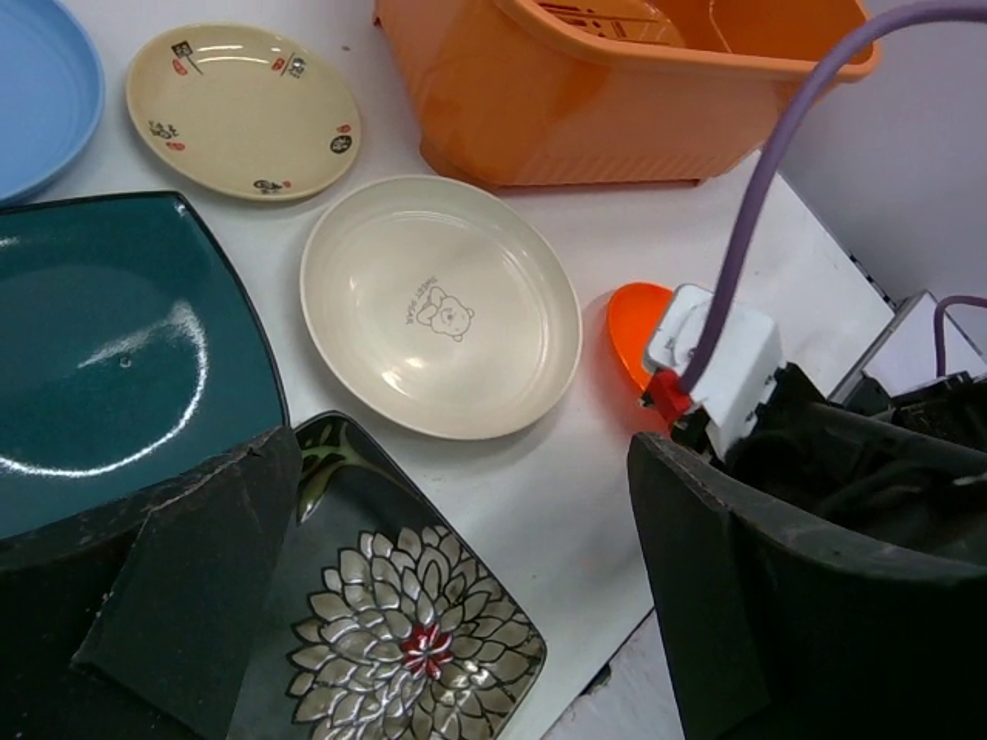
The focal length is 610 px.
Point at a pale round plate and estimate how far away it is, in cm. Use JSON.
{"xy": [440, 304], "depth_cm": 43.0}
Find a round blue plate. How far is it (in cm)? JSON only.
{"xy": [53, 93], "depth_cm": 37.6}
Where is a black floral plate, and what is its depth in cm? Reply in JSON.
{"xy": [392, 639], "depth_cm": 32.7}
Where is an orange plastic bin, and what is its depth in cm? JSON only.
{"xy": [588, 91], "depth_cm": 37.9}
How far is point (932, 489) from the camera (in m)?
0.228
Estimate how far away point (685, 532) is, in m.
0.107
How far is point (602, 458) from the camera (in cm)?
43.4
